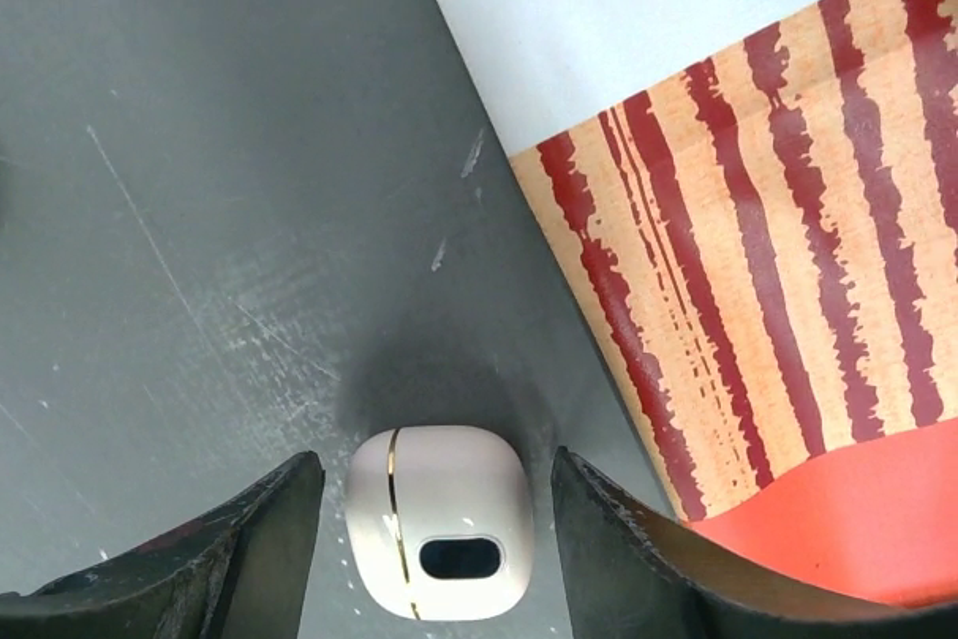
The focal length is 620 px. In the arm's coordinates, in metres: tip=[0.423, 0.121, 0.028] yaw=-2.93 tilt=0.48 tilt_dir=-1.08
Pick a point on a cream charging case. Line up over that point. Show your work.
Cream charging case: at (440, 510)
Spot straight below the gripper: (436, 464)
Gap right in the picture ≈ 0.003 m
Gap up in the picture ≈ -0.005 m
Picture right, in the arm's axes = (cos(yaw), sin(yaw)) = (cos(-2.93), sin(-2.93)) = (-0.978, -0.210)
Picture up, in the arm's axes = (-sin(yaw), cos(yaw)) = (0.210, -0.978)
Move = gap right × picture right + gap up × picture up = 0.003 × (-0.978, -0.210) + (-0.005) × (0.210, -0.978) = (-0.004, 0.004) m
New position = tip + move = (0.423, 0.121) + (-0.004, 0.004) = (0.419, 0.125) m
Length of the move = √((-0.004)² + 0.004²) = 0.006 m
Lined up before moving (within 0.02 m)? 0.006 < 0.02, so yes
